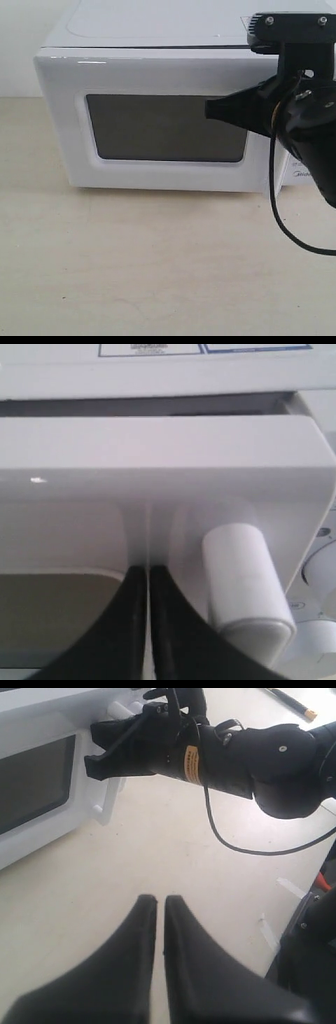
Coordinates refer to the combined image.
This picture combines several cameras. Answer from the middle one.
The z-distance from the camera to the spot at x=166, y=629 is 0.08 m.
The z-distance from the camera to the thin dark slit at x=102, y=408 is 0.13 m.
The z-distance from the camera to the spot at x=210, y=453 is 0.10 m.
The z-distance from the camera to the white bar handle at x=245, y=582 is 0.09 m.
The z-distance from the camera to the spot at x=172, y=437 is 0.10 m.
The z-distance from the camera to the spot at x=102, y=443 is 0.10 m.
